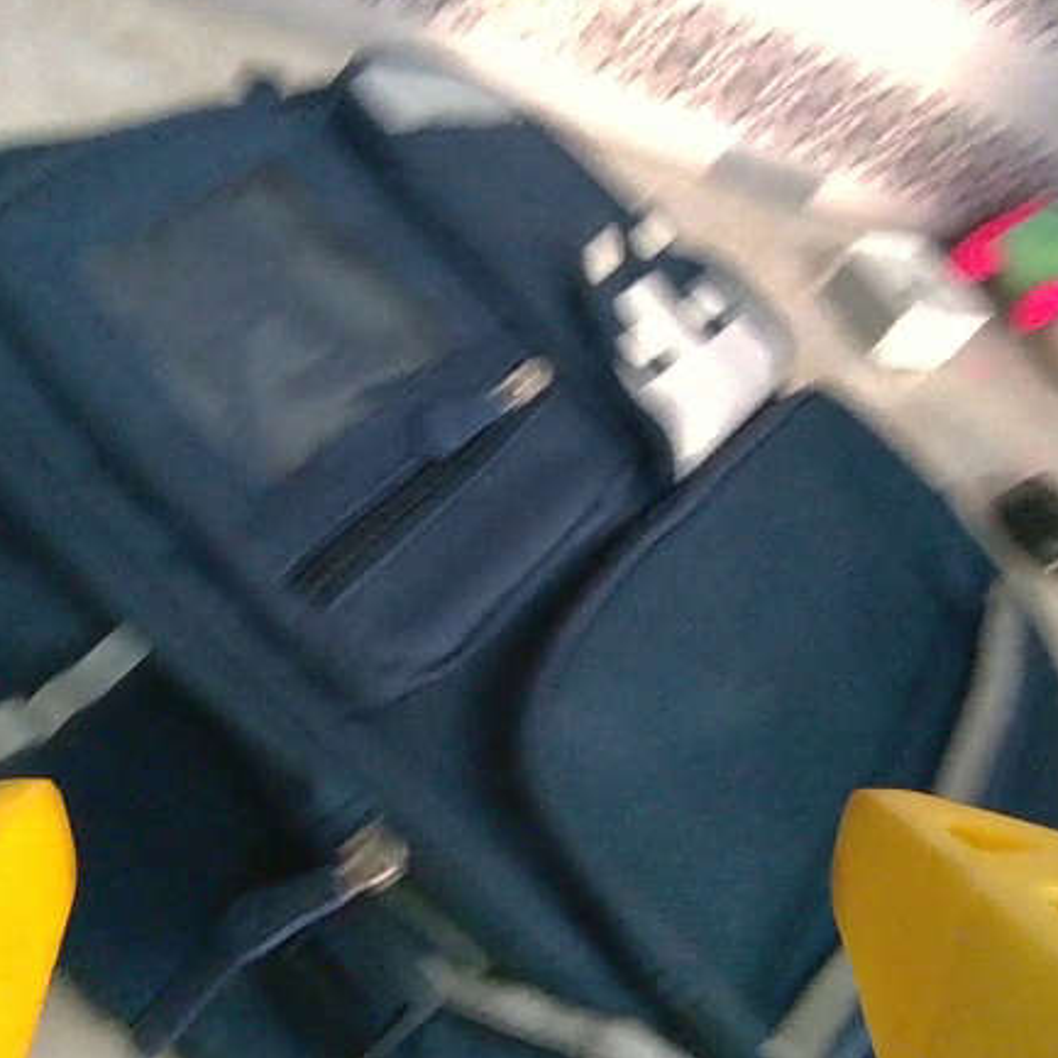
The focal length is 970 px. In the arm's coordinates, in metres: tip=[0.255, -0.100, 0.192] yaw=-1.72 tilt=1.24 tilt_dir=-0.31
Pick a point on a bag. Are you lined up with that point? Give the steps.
Bag: at (279, 475)
Where the gripper would land, going straight down: below the picture
Error right in the picture ≈ -0.005 m
Error up in the picture ≈ 0.126 m
Picture right, in the arm's axes = (cos(yaw), sin(yaw)) = (cos(-1.72), sin(-1.72)) = (-0.149, -0.989)
Picture up, in the arm's axes = (-sin(yaw), cos(yaw)) = (0.989, -0.149)
Move = error right × picture right + error up × picture up = -0.005 × (-0.149, -0.989) + 0.126 × (0.989, -0.149) = (0.125, -0.014) m
New position = tip + move = (0.255, -0.100) + (0.125, -0.014) = (0.380, -0.114) m
Distance to move = √(0.125² + (-0.014)²) = 0.126 m
Lined up (within 0.02 m)? 0.126 ≥ 0.02, so no
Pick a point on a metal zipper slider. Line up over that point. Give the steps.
Metal zipper slider: at (529, 377)
Where the gripper would land, going straight down: below the picture
Error right in the picture ≈ 0.060 m
Error up in the picture ≈ 0.179 m
Picture right, in the arm's axes = (cos(yaw), sin(yaw)) = (cos(-1.72), sin(-1.72)) = (-0.149, -0.989)
Picture up, in the arm's axes = (-sin(yaw), cos(yaw)) = (0.989, -0.149)
Move = error right × picture right + error up × picture up = 0.060 × (-0.149, -0.989) + 0.179 × (0.989, -0.149) = (0.168, -0.086) m
New position = tip + move = (0.255, -0.100) + (0.168, -0.086) = (0.423, -0.186) m
Distance to move = √(0.168² + (-0.086)²) = 0.189 m
Lined up to begin with (within 0.02 m)? 0.189 ≥ 0.02, so no
